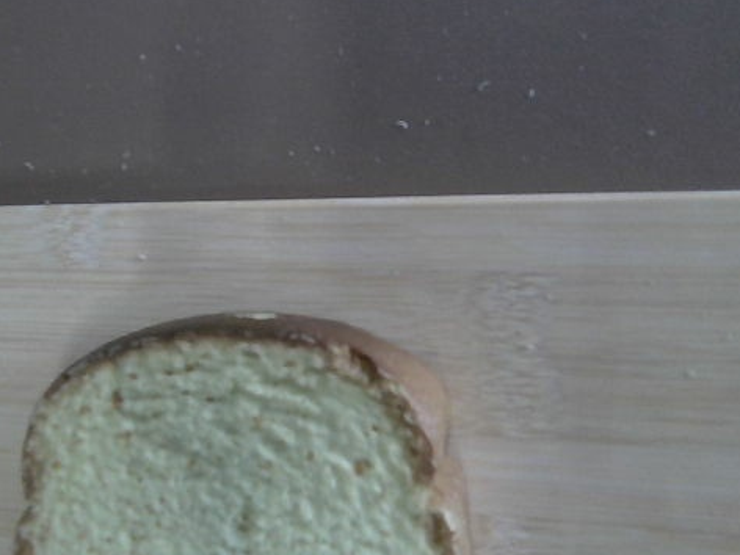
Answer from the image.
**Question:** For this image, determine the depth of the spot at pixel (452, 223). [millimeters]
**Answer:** 170 mm, roughly.

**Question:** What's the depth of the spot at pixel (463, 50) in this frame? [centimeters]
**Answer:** About 18.1 cm from the camera.

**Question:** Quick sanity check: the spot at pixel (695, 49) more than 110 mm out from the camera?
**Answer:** yes

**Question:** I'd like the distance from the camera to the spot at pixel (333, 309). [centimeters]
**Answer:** The depth is 17.7 cm.

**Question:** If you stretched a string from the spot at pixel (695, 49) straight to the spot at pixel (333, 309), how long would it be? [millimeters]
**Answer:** I get 103 mm.

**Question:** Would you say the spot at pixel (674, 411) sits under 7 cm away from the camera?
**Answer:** no

